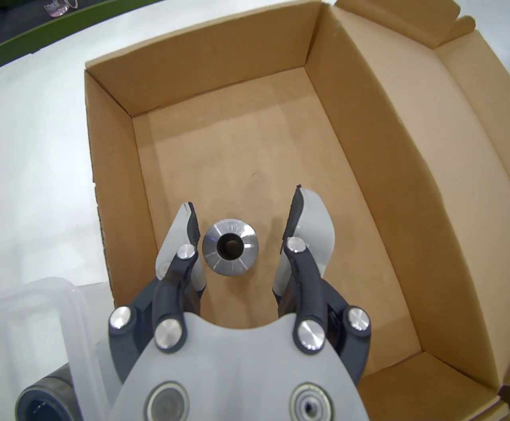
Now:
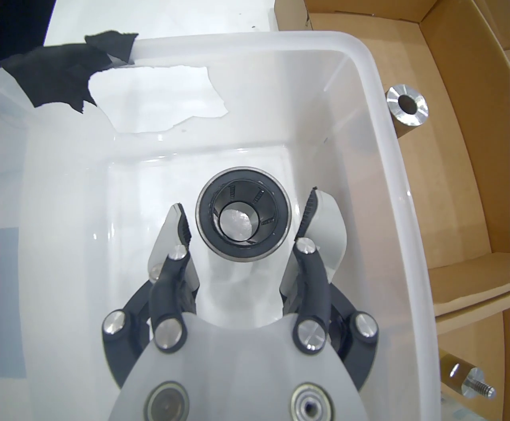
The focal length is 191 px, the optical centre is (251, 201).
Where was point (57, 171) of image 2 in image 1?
out of view
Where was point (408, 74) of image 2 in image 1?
[288, 147]
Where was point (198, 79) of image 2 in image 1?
[62, 222]
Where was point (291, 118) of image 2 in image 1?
hidden
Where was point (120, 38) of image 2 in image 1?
out of view
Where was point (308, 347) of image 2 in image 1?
on the gripper
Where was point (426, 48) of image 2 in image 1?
[314, 98]
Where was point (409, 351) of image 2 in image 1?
out of view
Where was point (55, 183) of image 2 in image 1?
out of view
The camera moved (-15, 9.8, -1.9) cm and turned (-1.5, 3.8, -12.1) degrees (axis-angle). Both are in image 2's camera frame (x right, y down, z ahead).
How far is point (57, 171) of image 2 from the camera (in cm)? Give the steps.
Match in image 1: out of view, so can't triangulate
Depth ≈ 15.4 cm
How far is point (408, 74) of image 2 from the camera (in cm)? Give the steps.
Match in image 1: (288, 147)
Lens distortion: too large to triangulate
Depth ≈ 20.7 cm
